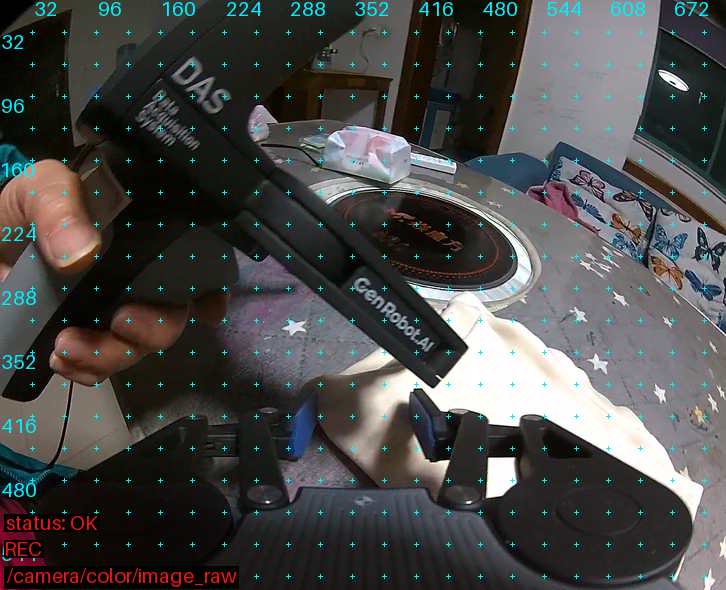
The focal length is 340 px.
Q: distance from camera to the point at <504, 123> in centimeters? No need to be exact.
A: 173
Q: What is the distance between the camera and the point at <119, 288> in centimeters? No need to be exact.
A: 9
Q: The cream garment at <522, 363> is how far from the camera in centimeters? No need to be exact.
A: 21
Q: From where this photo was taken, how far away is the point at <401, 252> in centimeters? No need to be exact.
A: 34
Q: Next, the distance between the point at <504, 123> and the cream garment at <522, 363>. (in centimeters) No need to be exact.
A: 211
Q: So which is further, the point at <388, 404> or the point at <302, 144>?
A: point at <302, 144>
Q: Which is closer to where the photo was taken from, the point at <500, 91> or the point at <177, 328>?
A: point at <177, 328>
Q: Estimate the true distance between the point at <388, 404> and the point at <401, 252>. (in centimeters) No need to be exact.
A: 20
